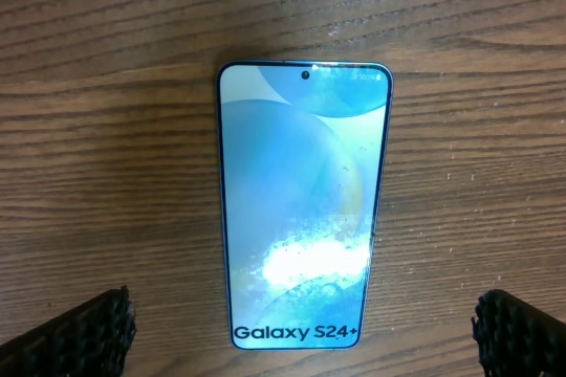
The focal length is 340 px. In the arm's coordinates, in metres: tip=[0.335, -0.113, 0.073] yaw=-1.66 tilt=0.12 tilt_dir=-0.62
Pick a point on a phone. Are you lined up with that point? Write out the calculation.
Phone: at (304, 109)
Where the gripper would land: (282, 207)
Error right in the picture ≈ 0.009 m
Error up in the picture ≈ 0.046 m
Picture right, in the arm's axes = (cos(yaw), sin(yaw)) = (cos(-1.66), sin(-1.66)) = (-0.089, -0.996)
Picture up, in the arm's axes = (-sin(yaw), cos(yaw)) = (0.996, -0.089)
Move = error right · picture right + error up · picture up = 0.009 · (-0.089, -0.996) + 0.046 · (0.996, -0.089) = (0.045, -0.013) m
New position = tip + move = (0.335, -0.113) + (0.045, -0.013) = (0.380, -0.126) m
Distance to move = √(0.045² + (-0.013)²) = 0.047 m
Lined up (within 0.02 m)? 0.047 ≥ 0.02, so no
